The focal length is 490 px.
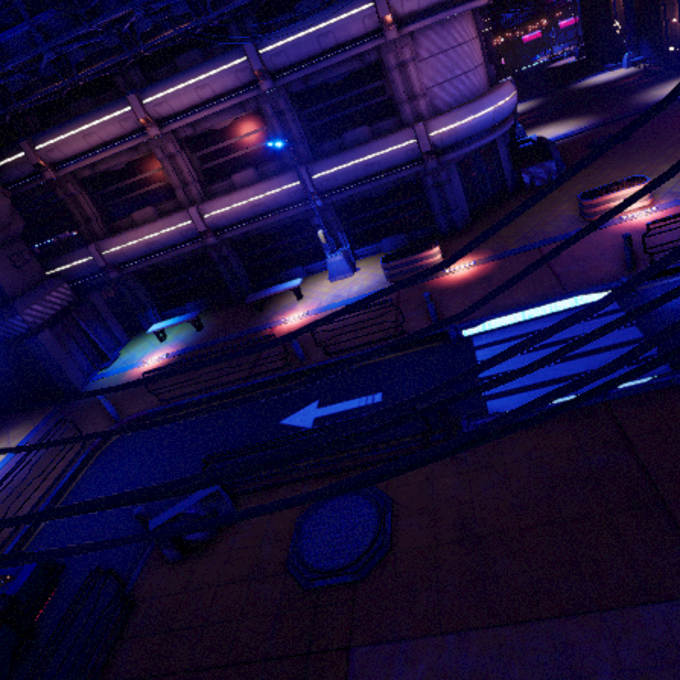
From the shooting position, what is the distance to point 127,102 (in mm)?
18330

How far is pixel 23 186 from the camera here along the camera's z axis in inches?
827

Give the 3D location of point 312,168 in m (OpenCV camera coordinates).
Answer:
(-1.02, -6.83, 18.74)

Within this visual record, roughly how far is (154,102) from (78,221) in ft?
23.1

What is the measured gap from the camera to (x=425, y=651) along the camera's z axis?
7094mm

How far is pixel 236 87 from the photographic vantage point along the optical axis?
17.8m

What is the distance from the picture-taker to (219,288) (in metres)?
23.5

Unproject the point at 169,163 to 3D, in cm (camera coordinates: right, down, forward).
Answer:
(-697, -739, 2016)

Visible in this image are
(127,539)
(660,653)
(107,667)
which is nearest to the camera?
(127,539)

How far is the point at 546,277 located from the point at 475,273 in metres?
2.63

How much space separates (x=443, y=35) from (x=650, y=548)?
57.0 feet

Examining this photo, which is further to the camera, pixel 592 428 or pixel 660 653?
pixel 592 428

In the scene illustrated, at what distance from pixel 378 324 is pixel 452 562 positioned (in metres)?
7.62

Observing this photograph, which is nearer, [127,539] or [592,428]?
[127,539]

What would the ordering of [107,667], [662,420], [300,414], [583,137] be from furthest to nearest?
[583,137] > [300,414] > [107,667] > [662,420]

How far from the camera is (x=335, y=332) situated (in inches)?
646

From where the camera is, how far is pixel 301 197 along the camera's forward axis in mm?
19480

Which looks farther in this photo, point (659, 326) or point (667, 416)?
point (659, 326)

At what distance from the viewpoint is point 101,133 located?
19.1m

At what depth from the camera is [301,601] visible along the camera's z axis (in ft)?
28.1

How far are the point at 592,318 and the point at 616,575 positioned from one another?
6.86m

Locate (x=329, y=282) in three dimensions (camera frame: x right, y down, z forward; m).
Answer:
(-0.38, -2.54, 20.59)

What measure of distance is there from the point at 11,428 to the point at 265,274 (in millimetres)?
11522
